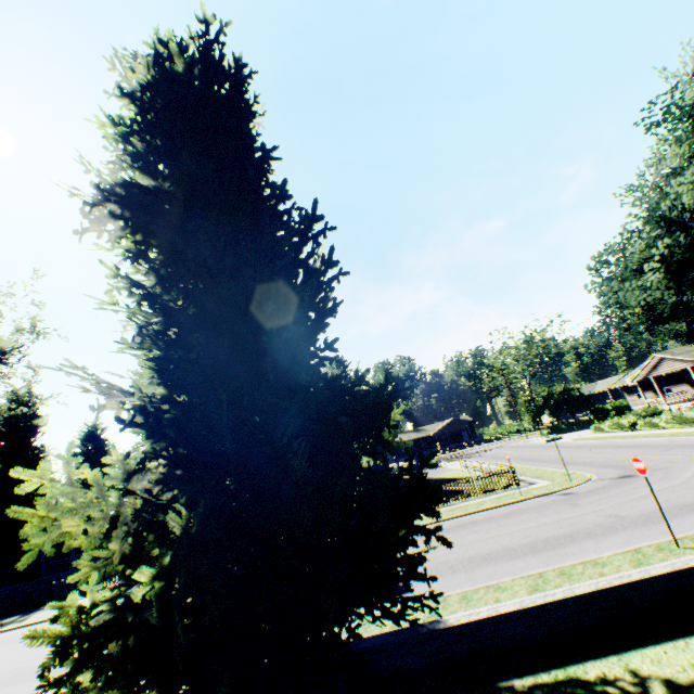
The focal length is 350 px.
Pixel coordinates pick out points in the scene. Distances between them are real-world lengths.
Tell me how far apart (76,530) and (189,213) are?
5589 millimetres

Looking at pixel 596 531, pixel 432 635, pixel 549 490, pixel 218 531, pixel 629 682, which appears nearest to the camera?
pixel 218 531

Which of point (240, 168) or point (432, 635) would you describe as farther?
point (240, 168)

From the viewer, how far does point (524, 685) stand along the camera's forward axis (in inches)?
232

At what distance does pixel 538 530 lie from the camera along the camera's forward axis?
1309 cm

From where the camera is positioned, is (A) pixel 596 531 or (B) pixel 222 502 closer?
(B) pixel 222 502

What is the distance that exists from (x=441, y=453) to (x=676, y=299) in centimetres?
5083

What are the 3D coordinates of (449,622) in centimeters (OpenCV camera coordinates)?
(202, 545, 686)

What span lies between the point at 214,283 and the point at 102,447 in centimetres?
5493

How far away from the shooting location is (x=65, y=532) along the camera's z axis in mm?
5512

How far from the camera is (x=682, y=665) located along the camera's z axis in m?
5.50

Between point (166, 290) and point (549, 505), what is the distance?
58.8ft

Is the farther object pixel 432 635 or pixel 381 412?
pixel 432 635

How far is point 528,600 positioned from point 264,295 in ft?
25.7

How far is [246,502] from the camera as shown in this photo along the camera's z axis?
18.2ft

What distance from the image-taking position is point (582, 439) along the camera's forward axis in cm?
3597

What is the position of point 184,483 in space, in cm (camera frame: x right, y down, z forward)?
(-244, 205, 523)

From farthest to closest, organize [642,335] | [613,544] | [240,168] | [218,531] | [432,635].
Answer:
[642,335] > [613,544] > [240,168] > [432,635] > [218,531]

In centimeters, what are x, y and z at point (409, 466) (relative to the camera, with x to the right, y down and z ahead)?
(125, 241, 696)

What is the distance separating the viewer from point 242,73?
8812 mm

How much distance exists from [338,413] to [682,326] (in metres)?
31.9

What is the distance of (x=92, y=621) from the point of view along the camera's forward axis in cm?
379

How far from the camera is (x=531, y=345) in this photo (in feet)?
224
